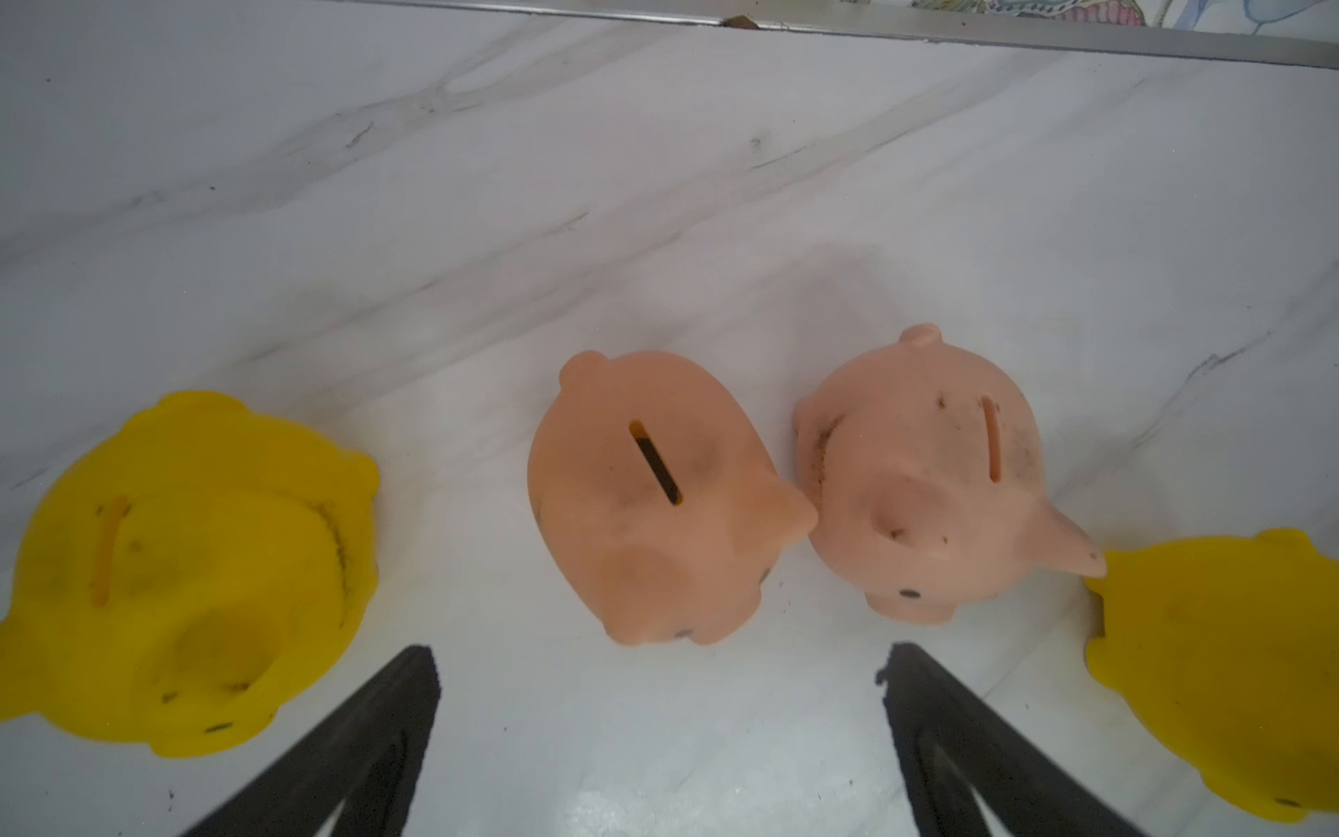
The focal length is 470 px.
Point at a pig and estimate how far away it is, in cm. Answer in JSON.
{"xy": [667, 510], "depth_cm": 15.7}
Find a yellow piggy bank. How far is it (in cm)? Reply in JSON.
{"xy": [1215, 652], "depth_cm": 21.2}
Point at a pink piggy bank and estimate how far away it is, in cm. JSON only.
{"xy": [918, 440], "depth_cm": 18.0}
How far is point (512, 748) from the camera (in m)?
0.235
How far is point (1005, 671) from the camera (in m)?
0.270
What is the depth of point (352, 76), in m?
0.268
